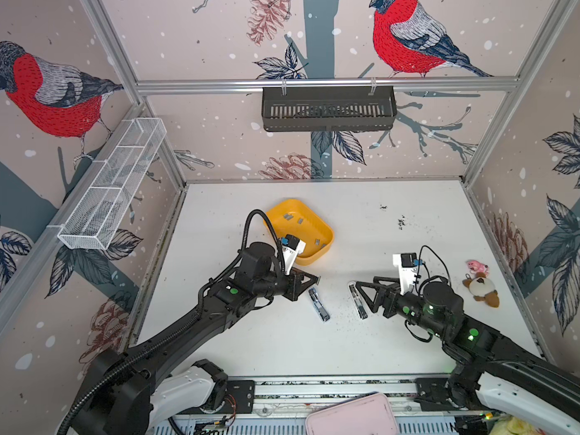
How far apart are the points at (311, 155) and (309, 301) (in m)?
0.570
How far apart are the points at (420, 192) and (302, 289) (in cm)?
70.6
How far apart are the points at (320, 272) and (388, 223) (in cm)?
31.8
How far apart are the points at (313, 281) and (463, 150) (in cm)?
82.3
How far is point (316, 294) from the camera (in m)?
0.890
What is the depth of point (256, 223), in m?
1.112
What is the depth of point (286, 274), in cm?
71.3
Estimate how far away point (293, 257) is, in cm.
72.2
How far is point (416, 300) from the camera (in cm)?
65.5
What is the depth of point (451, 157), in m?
1.196
